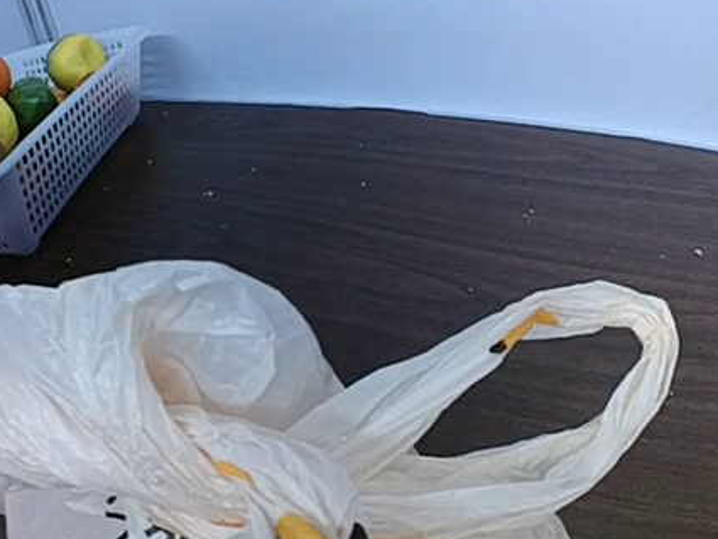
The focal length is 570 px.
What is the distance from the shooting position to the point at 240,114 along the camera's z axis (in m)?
0.621

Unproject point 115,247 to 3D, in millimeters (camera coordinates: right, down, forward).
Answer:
(-208, -18, 461)

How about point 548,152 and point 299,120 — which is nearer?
point 548,152

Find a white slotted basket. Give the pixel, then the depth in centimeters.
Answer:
[51,152], 45.9 centimeters

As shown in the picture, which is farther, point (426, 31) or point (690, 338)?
point (426, 31)

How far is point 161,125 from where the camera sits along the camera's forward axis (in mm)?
628

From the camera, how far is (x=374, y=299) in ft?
1.259

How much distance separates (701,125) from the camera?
487 mm

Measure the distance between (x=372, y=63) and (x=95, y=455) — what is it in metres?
0.550

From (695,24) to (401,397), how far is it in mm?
499

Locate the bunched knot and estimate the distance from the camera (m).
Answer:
(288,490), 0.086 m

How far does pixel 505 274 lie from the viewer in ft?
1.270

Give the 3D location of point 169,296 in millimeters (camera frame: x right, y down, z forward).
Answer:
(-38, 6, 112)

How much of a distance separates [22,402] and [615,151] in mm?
510

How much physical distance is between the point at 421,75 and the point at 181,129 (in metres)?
0.272

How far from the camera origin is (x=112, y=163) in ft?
1.886

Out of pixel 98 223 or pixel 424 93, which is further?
pixel 424 93

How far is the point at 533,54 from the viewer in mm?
514

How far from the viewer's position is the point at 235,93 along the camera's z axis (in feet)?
2.194
